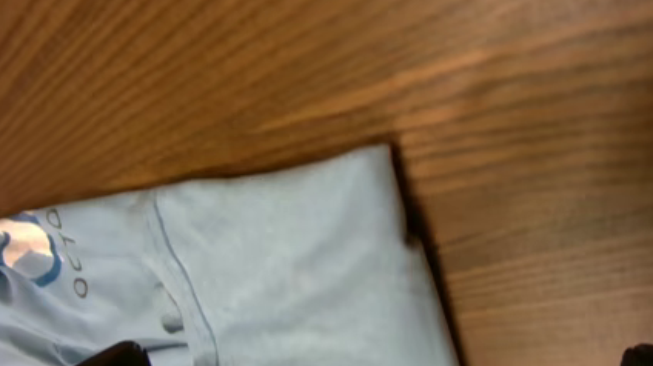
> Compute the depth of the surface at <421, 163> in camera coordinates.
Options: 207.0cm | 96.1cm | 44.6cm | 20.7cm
20.7cm
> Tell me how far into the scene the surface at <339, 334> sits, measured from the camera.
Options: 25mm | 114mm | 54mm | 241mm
241mm
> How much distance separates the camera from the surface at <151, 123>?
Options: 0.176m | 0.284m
0.284m
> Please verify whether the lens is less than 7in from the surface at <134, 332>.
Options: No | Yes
No
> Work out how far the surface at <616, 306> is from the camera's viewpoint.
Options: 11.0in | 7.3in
7.3in
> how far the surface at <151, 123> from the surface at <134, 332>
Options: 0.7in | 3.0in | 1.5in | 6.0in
6.0in
